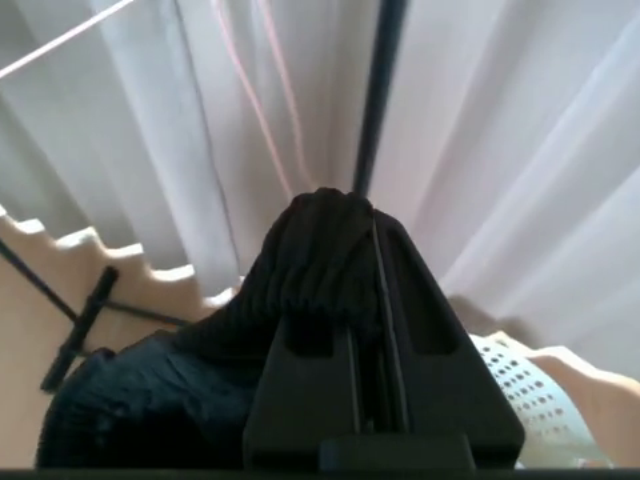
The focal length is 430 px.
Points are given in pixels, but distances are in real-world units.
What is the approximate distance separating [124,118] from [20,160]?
517 millimetres

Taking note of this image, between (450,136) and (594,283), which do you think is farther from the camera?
(594,283)

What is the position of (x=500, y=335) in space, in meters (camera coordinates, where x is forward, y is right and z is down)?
(1.296, 0.542, 0.285)

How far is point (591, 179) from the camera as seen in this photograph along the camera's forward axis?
2.308 feet

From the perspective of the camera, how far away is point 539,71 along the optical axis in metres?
0.59

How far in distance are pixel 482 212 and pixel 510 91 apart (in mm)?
258

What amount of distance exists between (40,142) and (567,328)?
1.43 metres

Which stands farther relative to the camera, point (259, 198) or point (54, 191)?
point (54, 191)

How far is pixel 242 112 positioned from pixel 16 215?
1.09 metres

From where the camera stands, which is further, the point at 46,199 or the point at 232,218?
the point at 46,199

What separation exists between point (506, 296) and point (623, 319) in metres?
0.28

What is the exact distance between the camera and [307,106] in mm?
764

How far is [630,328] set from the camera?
1.08 m

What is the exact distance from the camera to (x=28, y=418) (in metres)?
1.20

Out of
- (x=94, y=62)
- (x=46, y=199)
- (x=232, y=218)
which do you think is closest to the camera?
(x=94, y=62)

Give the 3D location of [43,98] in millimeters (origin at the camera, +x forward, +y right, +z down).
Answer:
(903, -575, -296)

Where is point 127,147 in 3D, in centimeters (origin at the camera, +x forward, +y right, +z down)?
(94.1, -41.5, -20.0)

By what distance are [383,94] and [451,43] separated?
0.30m

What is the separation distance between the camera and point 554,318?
1142mm

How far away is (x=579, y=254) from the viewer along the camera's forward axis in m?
0.86

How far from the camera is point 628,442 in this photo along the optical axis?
124.5 cm

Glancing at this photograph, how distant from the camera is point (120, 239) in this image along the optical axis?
4.614ft

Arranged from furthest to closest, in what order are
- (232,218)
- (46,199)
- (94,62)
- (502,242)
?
(46,199)
(232,218)
(502,242)
(94,62)
